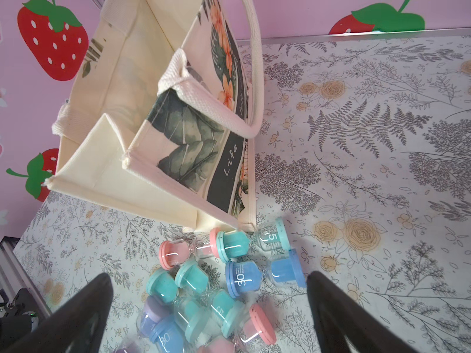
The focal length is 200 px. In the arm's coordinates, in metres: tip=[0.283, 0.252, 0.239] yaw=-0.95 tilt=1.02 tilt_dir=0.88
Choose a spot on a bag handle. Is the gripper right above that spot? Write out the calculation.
Bag handle: pixel (177, 78)
Spot straight below the gripper: (270, 289)
Gap right in the image: about -0.013 m
Gap up in the image: about 0.114 m
Image right, in the arm's axes = (cos(yaw), sin(yaw)) = (cos(-0.95), sin(-0.95)) = (0.582, -0.813)
Image up, in the arm's axes = (-sin(yaw), cos(yaw)) = (0.813, 0.582)
Move = gap right * image right + gap up * image up = -0.013 * (0.582, -0.813) + 0.114 * (0.813, 0.582) = (0.085, 0.077) m
Target = tip + move = (0.283, 0.252) + (0.085, 0.077) = (0.368, 0.329) m
Distance to move = sqrt(0.085^2 + 0.077^2) = 0.115 m
Lined up (within 0.02 m)? 0.115 >= 0.02, so no
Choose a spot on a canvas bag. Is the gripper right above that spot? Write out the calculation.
Canvas bag: pixel (153, 159)
Spot straight below the gripper: (270, 289)
Gap right in the image: about -0.043 m
Gap up in the image: about 0.075 m
Image right, in the arm's axes = (cos(yaw), sin(yaw)) = (cos(-0.95), sin(-0.95)) = (0.582, -0.813)
Image up, in the arm's axes = (-sin(yaw), cos(yaw)) = (0.813, 0.582)
Move = gap right * image right + gap up * image up = -0.043 * (0.582, -0.813) + 0.075 * (0.813, 0.582) = (0.036, 0.079) m
Target = tip + move = (0.283, 0.252) + (0.036, 0.079) = (0.319, 0.331) m
Distance to move = sqrt(0.036^2 + 0.079^2) = 0.087 m
Lined up (within 0.02 m)? 0.087 >= 0.02, so no
